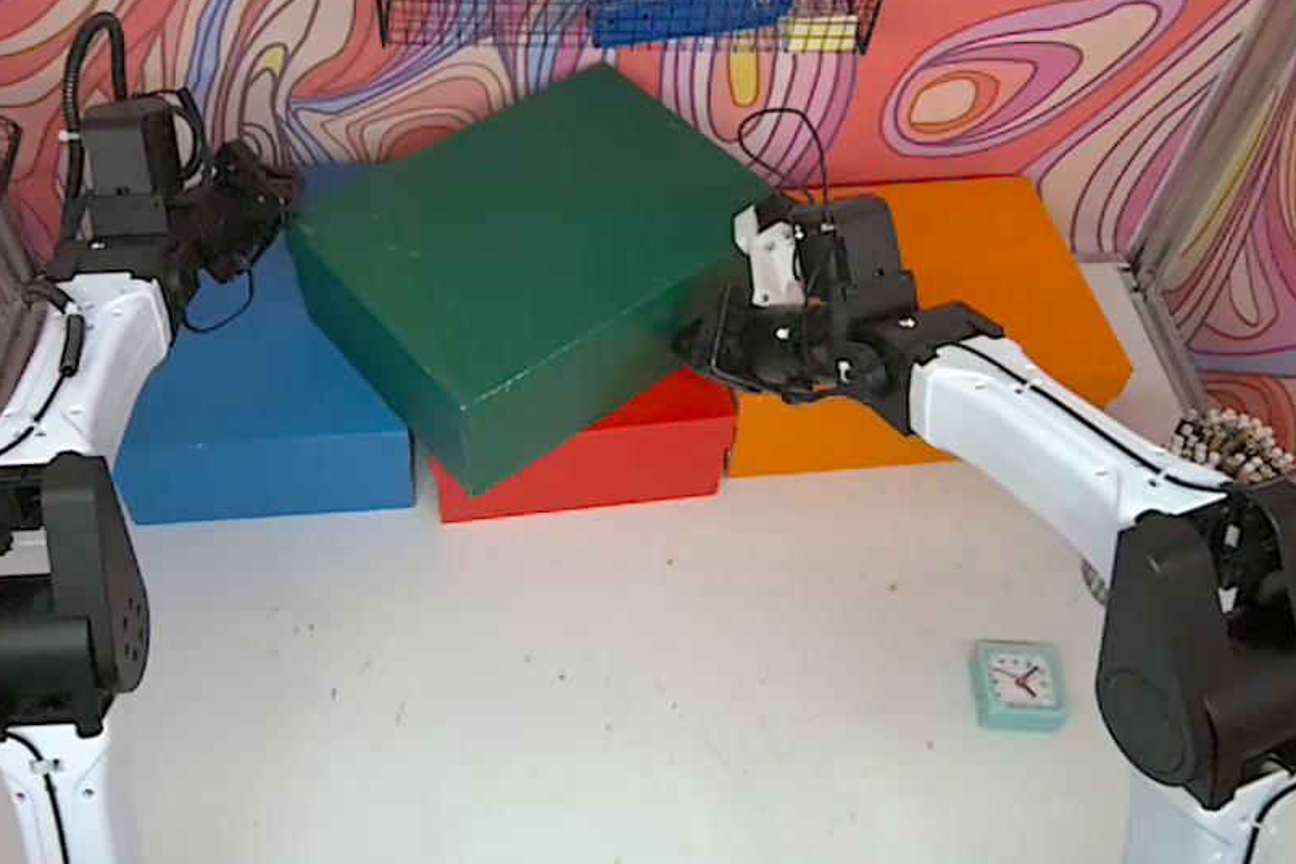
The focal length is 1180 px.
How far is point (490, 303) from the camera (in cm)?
88.0
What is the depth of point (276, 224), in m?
0.904
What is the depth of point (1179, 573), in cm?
51.5
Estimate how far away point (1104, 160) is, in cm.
118.3
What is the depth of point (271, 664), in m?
0.966
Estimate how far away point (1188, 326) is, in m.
1.221
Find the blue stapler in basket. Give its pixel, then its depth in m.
(698, 0), 0.831 m
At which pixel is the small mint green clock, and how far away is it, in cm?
(1019, 695), 91.1 cm
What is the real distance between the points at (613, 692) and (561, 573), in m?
0.117
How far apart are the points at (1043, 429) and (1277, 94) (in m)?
0.677
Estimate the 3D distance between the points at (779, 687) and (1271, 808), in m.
0.412
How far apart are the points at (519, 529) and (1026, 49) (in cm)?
63.4
